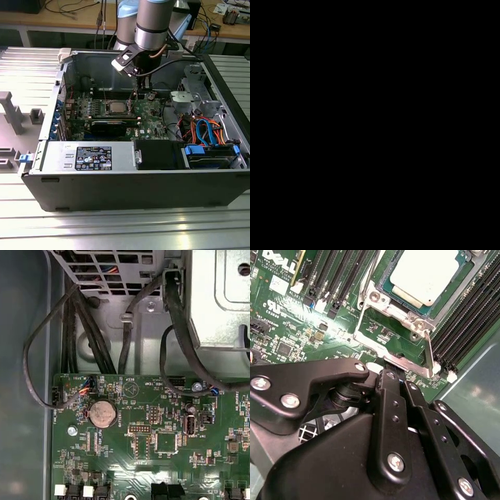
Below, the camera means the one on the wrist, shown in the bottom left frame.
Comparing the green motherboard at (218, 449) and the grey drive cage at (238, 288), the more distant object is the green motherboard.
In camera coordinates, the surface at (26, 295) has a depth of 17.5 centimetres.
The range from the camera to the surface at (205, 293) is 11.9 centimetres.
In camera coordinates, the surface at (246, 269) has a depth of 11.7 centimetres.
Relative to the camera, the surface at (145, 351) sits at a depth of 21.7 centimetres.
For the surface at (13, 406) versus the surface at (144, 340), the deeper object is the surface at (144, 340).
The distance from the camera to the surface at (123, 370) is 21.7 centimetres.
